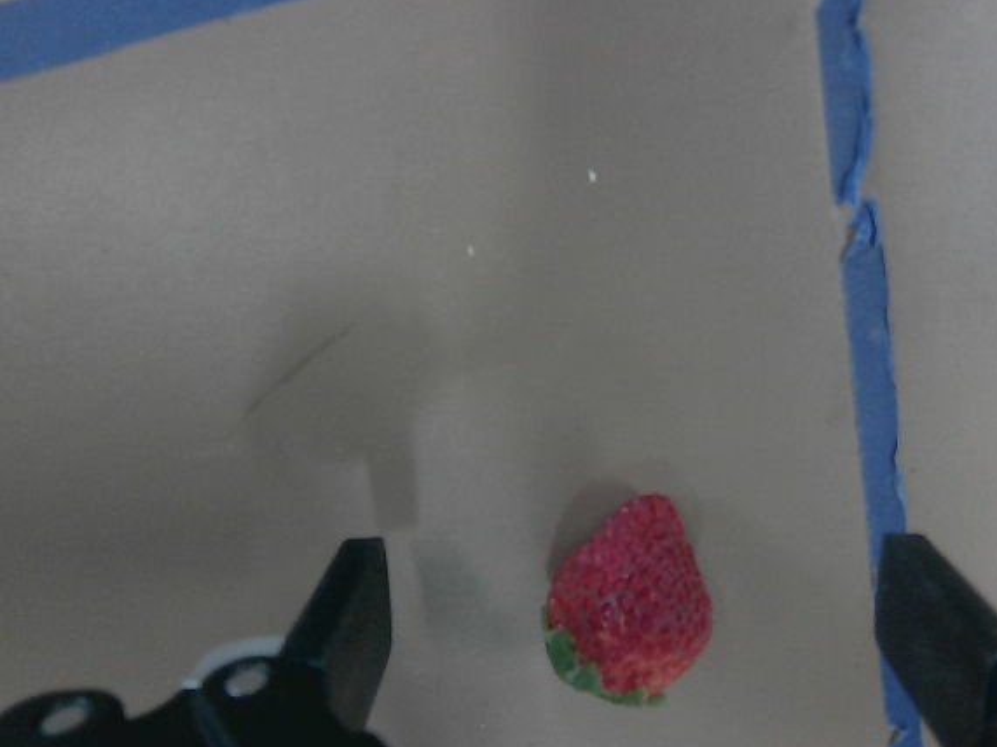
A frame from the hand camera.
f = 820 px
required jaw opening for the small red strawberry = 4 cm
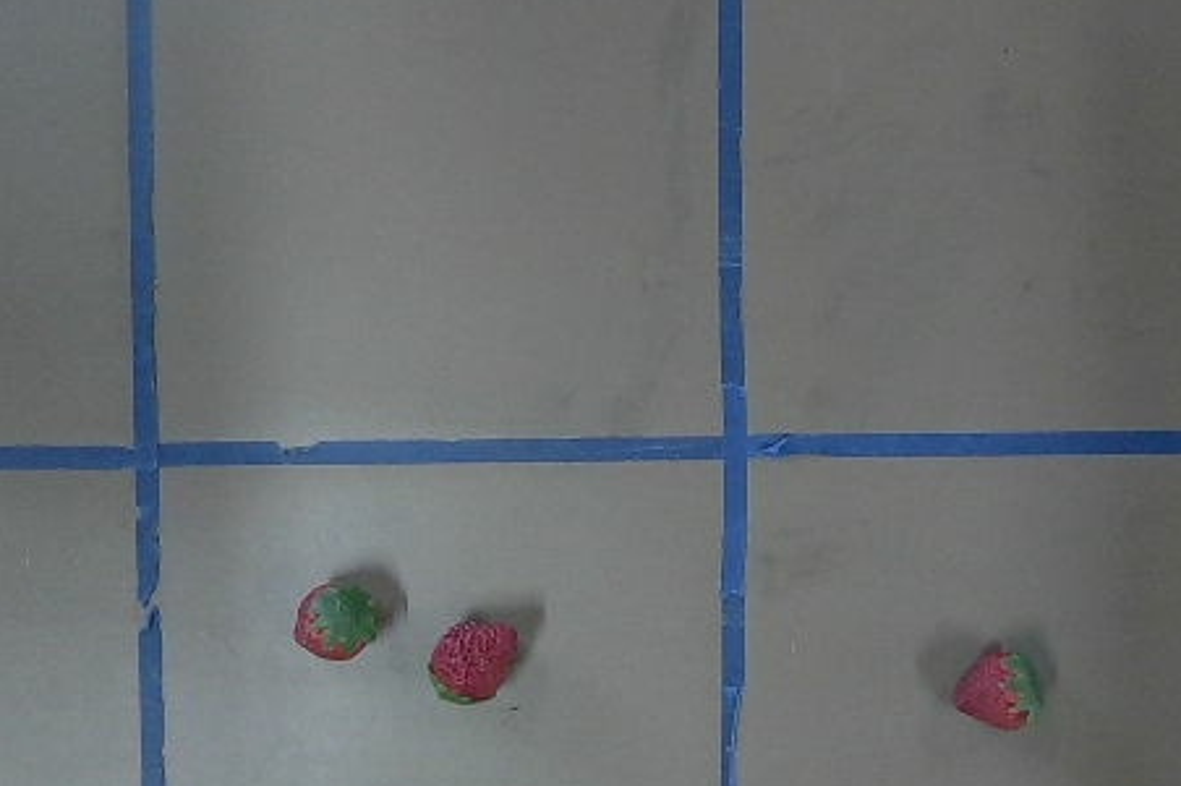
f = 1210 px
required jaw opening for the single berry = 3 cm
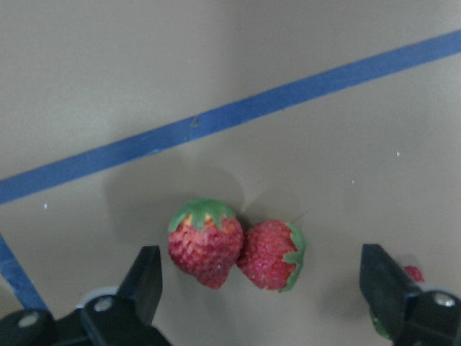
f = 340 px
required jaw opening for one of the strawberries = 3 cm
